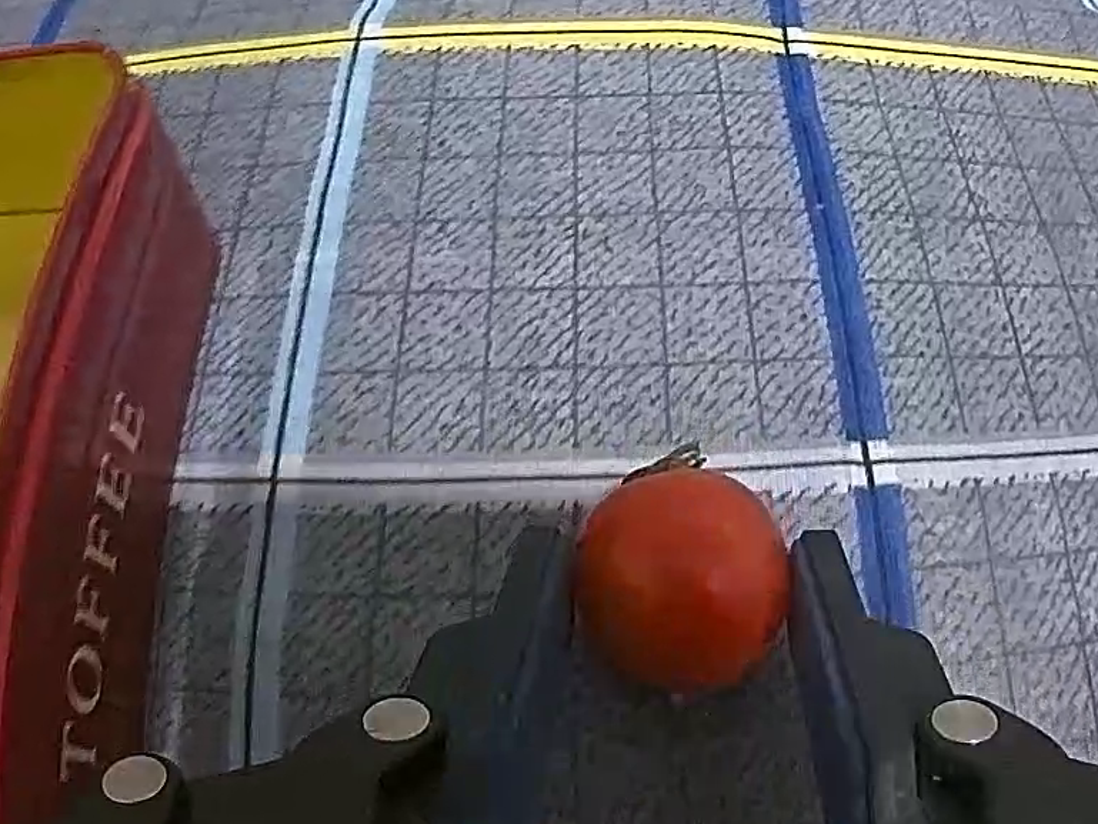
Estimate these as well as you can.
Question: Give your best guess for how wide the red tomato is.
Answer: 3.1 cm

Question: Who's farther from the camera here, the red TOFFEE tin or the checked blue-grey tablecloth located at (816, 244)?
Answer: the checked blue-grey tablecloth

